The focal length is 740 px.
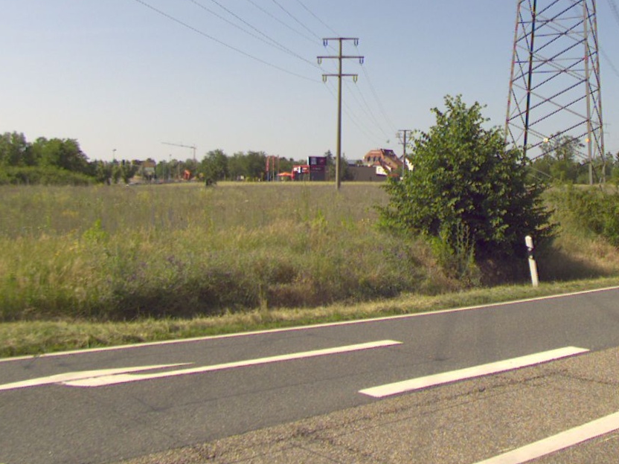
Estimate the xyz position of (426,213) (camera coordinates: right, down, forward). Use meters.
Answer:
(2.73, -0.41, 16.87)

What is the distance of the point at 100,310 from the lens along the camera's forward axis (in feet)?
34.4

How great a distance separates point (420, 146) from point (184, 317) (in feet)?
30.5

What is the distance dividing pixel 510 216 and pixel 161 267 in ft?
30.7

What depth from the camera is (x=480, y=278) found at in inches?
631

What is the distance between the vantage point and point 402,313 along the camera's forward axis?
10.8 metres

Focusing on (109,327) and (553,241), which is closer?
(109,327)

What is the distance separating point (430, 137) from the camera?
17.9 meters

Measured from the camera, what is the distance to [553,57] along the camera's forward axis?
49.0m

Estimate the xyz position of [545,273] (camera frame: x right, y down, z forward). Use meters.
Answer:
(5.77, 0.96, 17.71)

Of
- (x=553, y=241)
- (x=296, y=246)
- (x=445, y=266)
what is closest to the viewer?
(x=296, y=246)

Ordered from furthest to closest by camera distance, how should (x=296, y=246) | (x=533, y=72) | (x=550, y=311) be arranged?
(x=533, y=72) → (x=296, y=246) → (x=550, y=311)

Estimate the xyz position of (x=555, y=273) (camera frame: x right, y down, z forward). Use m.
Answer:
(6.01, 0.97, 17.71)

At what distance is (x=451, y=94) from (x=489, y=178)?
2.68 meters

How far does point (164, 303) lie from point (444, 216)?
7.94m

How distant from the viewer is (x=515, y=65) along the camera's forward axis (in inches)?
1980

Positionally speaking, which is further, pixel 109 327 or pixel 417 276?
pixel 417 276

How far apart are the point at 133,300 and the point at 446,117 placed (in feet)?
34.3

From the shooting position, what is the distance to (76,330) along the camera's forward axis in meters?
9.05

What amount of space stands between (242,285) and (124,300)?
86.8 inches

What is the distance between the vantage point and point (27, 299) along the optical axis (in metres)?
10.3

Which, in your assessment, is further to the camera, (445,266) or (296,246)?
(445,266)

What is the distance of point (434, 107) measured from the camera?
18.3m
